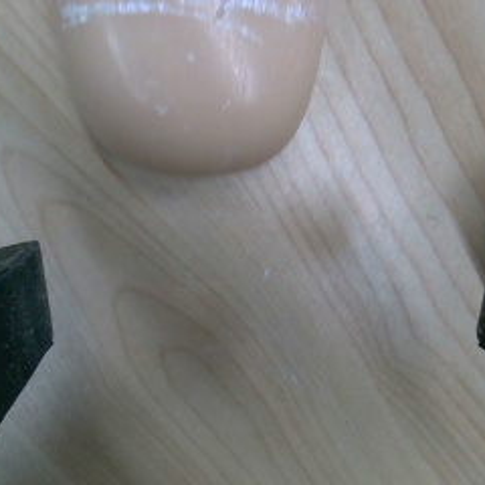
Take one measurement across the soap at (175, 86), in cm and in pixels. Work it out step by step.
Physical size ≈ 5.2 cm
Endpoints: (73, 86), (314, 86)
Size in pixels = 314 − 73 = 241 px
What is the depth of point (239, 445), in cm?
13.3
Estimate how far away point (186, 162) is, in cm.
9.5
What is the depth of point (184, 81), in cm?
8.5
